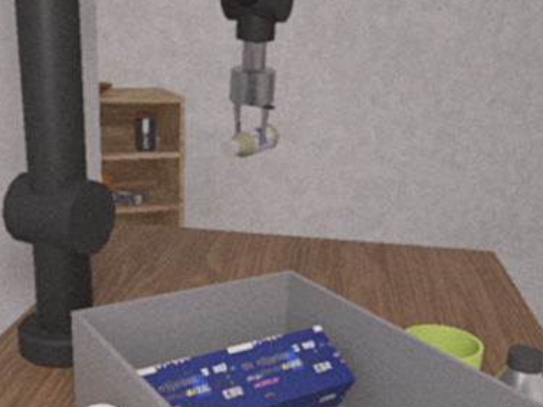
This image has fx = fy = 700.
Is the gap between the camera and the bottle at (249, 143) smaller than 3000 millimetres? yes
Is the gap between the camera and the spot at pixel (48, 125) smaller than 380 millimetres? no
Is the gap between the camera and the spot at pixel (213, 269) smaller than 2100 millimetres? yes
Is the gap between the camera and the spot at pixel (200, 269) smaller than 2000 millimetres? yes
Is the gap between the camera and the spot at pixel (264, 285) smaller than 1100 millimetres? yes
Is the gap between the camera and the spot at pixel (287, 347) smaller than 2000 millimetres? yes
